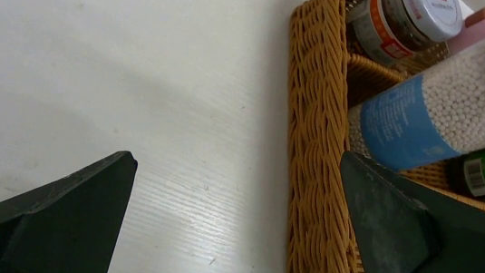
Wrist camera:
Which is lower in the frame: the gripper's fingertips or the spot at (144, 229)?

The spot at (144, 229).

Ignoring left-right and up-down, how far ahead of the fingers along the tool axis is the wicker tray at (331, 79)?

Approximately 8.9 cm.

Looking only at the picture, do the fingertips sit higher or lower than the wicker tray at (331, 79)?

Lower.

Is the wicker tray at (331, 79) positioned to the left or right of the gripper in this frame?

Right.

